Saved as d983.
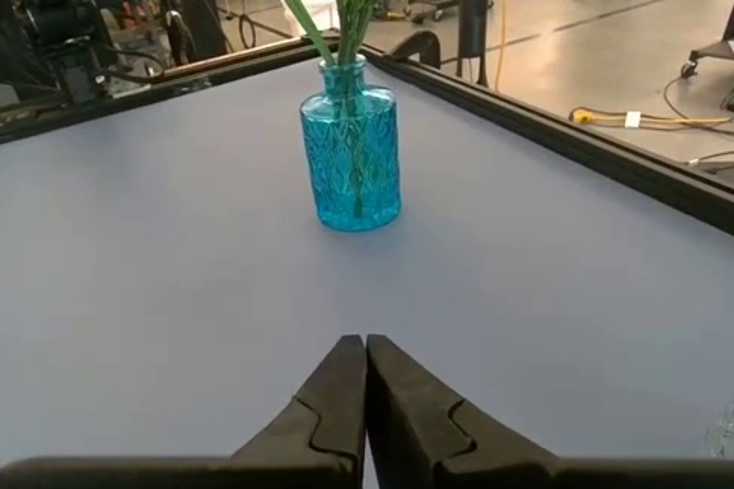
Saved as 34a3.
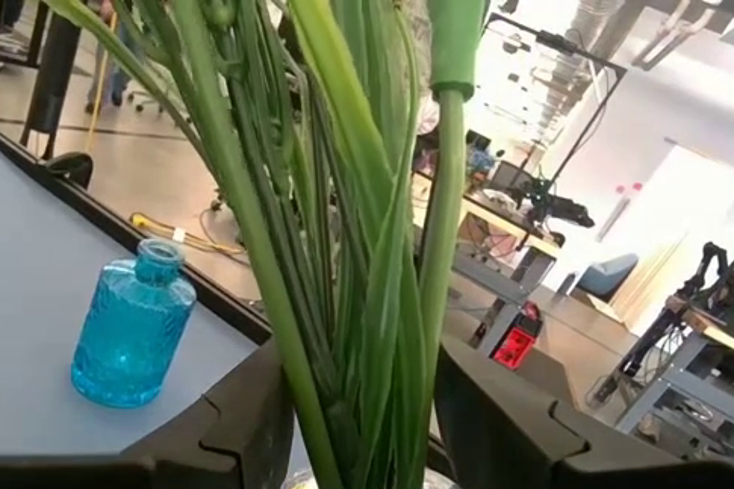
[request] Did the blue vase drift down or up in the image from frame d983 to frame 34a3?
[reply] down
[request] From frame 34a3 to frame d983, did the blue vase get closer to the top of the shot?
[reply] yes
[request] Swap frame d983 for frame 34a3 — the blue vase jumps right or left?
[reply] left
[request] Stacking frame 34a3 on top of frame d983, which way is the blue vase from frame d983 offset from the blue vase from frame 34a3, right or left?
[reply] right
